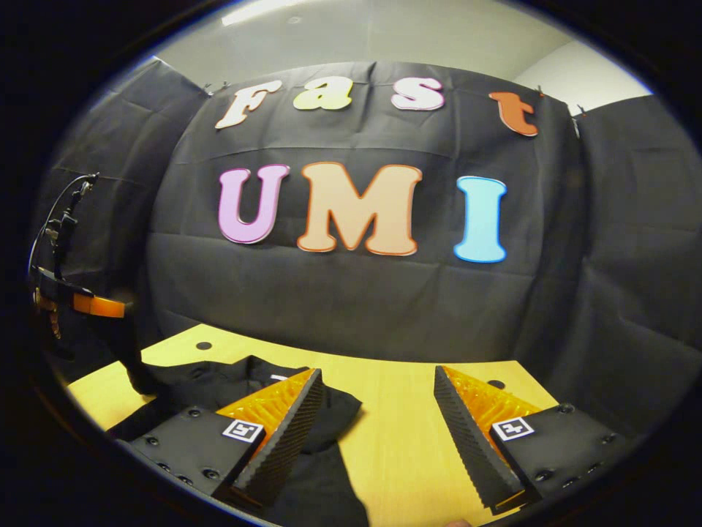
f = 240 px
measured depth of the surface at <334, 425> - 13 inches
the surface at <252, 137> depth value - 30 inches
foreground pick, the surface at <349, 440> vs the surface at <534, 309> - the surface at <349, 440>
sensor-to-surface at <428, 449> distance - 11 inches
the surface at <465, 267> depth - 25 inches
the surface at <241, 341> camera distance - 27 inches
